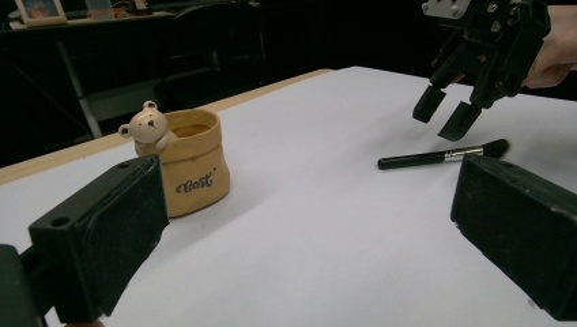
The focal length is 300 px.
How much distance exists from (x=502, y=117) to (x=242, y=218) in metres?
0.409

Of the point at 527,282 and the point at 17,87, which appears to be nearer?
the point at 527,282

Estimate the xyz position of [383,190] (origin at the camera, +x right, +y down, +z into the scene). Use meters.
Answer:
(0.095, 0.027, 0.298)

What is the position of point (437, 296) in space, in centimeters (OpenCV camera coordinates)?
(10.0, 8.9, 19.7)

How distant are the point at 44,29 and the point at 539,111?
1.213 m

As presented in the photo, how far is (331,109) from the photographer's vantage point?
48.7 cm

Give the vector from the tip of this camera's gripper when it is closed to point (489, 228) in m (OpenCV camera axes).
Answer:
(0.047, 0.016, -0.029)

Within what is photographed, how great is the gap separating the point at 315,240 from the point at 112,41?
6.138 ft

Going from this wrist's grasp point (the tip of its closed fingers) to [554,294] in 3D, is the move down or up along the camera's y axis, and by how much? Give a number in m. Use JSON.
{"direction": "down", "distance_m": 0.027}

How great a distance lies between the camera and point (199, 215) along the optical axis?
10.86 inches

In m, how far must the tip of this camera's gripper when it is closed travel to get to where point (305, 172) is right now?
0.220

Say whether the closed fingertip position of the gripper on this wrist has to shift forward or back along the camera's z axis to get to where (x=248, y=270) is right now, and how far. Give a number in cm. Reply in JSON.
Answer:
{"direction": "forward", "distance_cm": 10.9}

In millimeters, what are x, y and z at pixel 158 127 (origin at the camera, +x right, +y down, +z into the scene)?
(-99, -28, 225)

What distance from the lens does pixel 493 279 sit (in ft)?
0.673

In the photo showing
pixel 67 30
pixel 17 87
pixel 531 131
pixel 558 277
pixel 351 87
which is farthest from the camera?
pixel 17 87

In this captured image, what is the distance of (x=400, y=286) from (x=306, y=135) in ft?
0.808

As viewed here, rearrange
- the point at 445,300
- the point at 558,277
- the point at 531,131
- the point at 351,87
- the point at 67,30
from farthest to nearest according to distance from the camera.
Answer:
1. the point at 67,30
2. the point at 351,87
3. the point at 531,131
4. the point at 445,300
5. the point at 558,277

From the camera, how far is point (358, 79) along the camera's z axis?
623 millimetres

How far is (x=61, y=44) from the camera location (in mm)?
1262

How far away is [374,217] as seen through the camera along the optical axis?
265 mm

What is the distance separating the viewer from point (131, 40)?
67.09 inches

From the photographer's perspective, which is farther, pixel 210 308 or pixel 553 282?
pixel 210 308

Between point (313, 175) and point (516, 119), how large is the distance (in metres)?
0.330

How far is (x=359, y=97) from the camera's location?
53.1 cm

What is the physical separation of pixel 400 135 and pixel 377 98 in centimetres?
14.2

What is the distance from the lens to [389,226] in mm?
253

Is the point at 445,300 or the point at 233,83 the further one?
the point at 233,83
